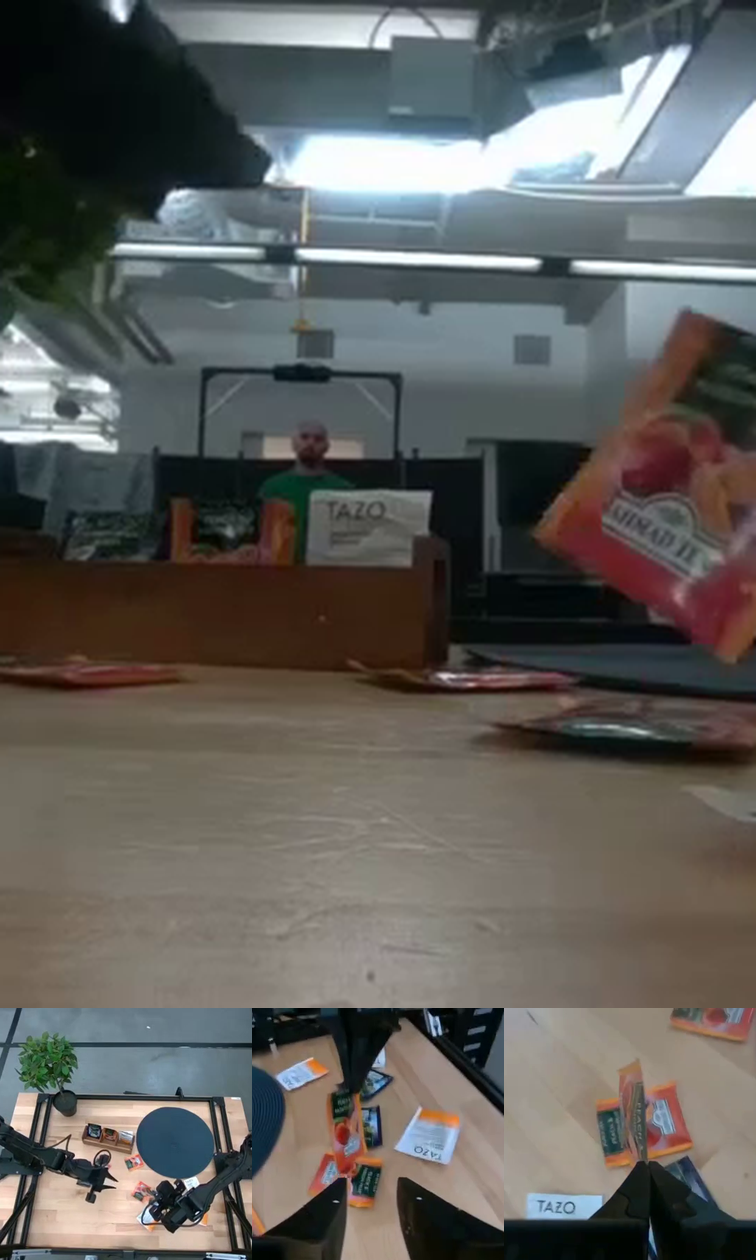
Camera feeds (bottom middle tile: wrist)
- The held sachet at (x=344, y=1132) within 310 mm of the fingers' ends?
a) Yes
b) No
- a)
